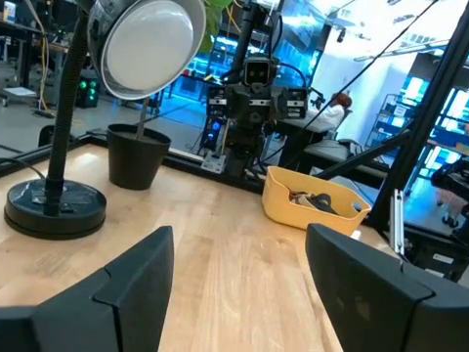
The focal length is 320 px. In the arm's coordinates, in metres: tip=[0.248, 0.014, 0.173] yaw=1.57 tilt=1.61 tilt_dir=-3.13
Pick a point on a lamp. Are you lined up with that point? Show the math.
Lamp: at (142, 33)
Spot straight below the gripper: below the image
Gap right in the image ≈ -0.094 m
Gap up in the image ≈ 0.215 m
Image right, in the arm's axes = (cos(yaw), sin(yaw)) = (cos(1.57), sin(1.57)) = (0.001, 1.000)
Image up, in the arm's axes = (-sin(yaw), cos(yaw)) = (-1.000, 0.001)
Move = gap right × image right + gap up × image up = -0.094 × (0.001, 1.000) + 0.215 × (-1.000, 0.001) = (-0.215, -0.094) m
Target = tip + move = (0.248, 0.014) + (-0.215, -0.094) = (0.033, -0.080) m
Length of the move = √((-0.215)² + (-0.094)²) = 0.235 m
Lined up (within 0.02 m)? 0.235 ≥ 0.02, so no
